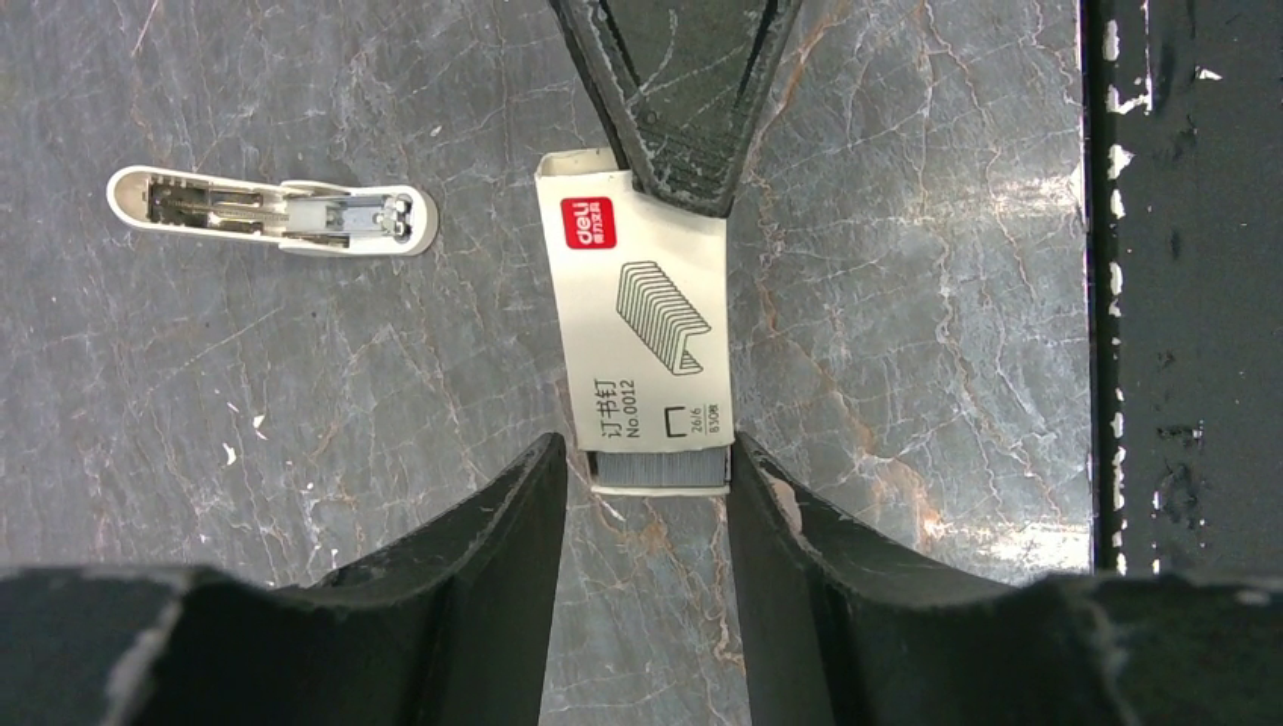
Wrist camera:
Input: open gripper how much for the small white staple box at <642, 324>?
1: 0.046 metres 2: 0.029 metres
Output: 2
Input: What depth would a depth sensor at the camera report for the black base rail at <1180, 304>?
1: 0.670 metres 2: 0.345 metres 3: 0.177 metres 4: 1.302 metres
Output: 3
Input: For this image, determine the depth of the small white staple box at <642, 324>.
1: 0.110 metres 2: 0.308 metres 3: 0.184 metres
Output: 1
